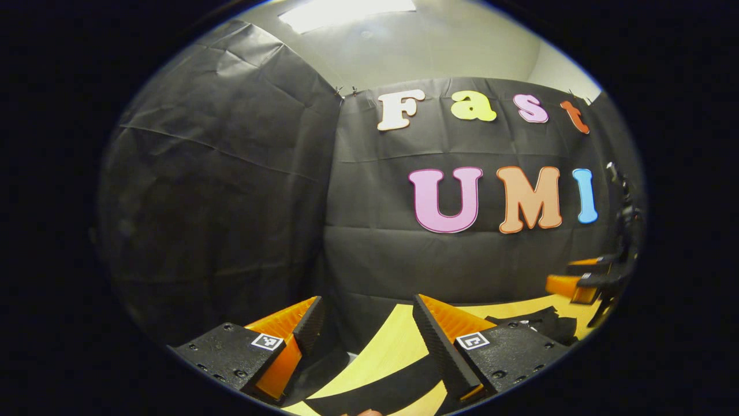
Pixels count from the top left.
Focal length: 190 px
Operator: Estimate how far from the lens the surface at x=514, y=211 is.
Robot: 553 millimeters
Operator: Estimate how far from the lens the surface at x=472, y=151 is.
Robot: 658 millimeters
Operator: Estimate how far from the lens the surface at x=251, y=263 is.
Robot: 461 millimeters
